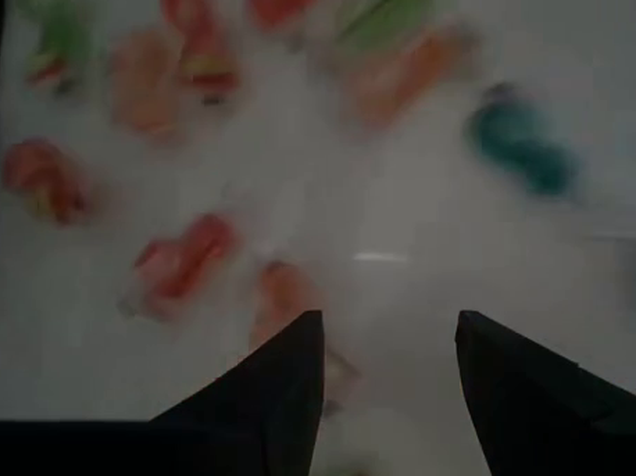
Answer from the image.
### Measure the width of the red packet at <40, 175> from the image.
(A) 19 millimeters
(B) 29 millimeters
B

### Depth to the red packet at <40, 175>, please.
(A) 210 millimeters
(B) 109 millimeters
A

